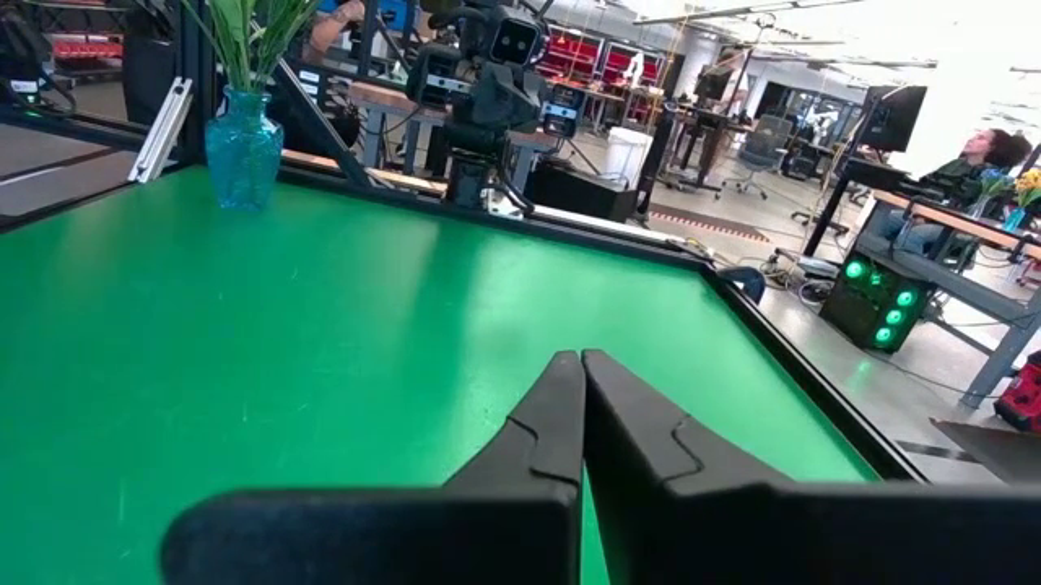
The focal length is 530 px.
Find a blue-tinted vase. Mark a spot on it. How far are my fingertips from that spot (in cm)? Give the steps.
Where the fingertips would meet: pixel (569, 377), depth ≈ 10.9 cm
Blue-tinted vase: pixel (244, 135), depth ≈ 55.8 cm
Forward = object depth − fingertip depth = 55.8 − 10.9 = 44.9 cm
Right of the fingertips ≈ -30.3 cm
Down from the fingertips ≈ -18.1 cm
Distance = √(forward² + right² + down²) = √(44.9² + (-30.3)² + (-18.1)²) = 57.1 cm
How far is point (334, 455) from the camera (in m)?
0.294
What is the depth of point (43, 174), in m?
0.550
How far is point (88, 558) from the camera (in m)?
0.214
